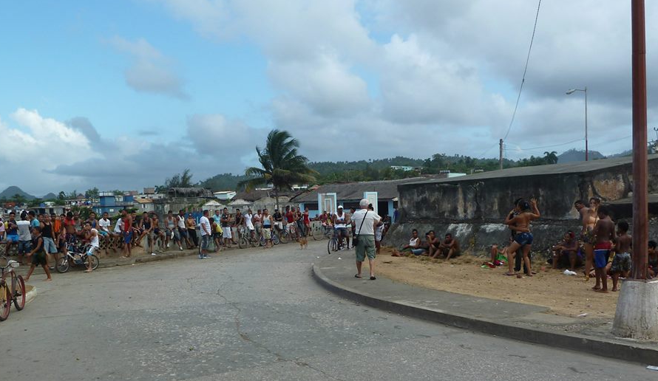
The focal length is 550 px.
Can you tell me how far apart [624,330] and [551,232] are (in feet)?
25.5

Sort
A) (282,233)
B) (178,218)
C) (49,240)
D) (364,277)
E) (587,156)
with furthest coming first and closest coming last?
(587,156) > (282,233) > (178,218) > (49,240) > (364,277)

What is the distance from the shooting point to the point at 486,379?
213 inches

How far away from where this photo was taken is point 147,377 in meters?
5.67

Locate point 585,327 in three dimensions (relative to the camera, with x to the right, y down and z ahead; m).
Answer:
(3.25, 1.74, 6.99)

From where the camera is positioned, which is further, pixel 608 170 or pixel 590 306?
pixel 608 170

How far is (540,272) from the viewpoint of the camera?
12619 mm

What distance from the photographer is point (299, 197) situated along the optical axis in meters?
53.2

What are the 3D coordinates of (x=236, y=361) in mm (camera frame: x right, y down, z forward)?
(-1034, 1907, 6162)

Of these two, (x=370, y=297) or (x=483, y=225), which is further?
(x=483, y=225)

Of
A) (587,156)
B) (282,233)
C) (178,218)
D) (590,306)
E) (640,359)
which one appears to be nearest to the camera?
(640,359)

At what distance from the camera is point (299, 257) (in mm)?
18870

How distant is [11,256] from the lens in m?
17.4

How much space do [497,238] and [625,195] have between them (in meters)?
3.39

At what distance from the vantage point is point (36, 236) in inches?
545

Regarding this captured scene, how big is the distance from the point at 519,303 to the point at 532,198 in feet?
18.3

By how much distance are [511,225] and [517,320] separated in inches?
182

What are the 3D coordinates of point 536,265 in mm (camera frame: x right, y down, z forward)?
(4991, 1807, 13274)

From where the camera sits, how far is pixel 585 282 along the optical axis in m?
11.0

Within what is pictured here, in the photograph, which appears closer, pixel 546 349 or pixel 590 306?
pixel 546 349

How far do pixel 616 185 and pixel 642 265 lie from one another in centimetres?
841

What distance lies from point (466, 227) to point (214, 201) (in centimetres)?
4586

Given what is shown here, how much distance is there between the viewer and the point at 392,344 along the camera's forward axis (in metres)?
6.86
